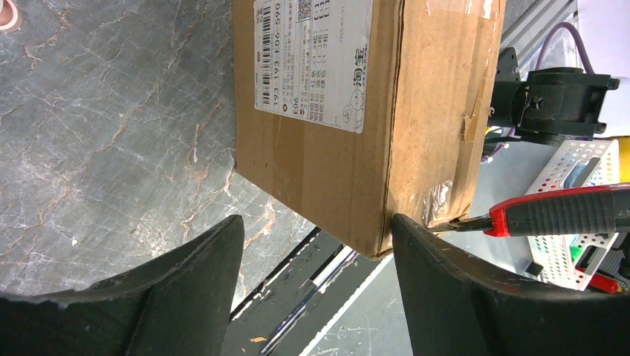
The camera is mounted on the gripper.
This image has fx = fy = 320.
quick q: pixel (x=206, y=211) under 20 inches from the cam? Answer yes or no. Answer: Yes.
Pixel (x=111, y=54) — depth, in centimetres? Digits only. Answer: 23.2
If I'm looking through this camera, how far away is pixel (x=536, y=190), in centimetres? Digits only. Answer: 61.4
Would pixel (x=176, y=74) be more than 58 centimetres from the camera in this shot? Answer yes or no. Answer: No.
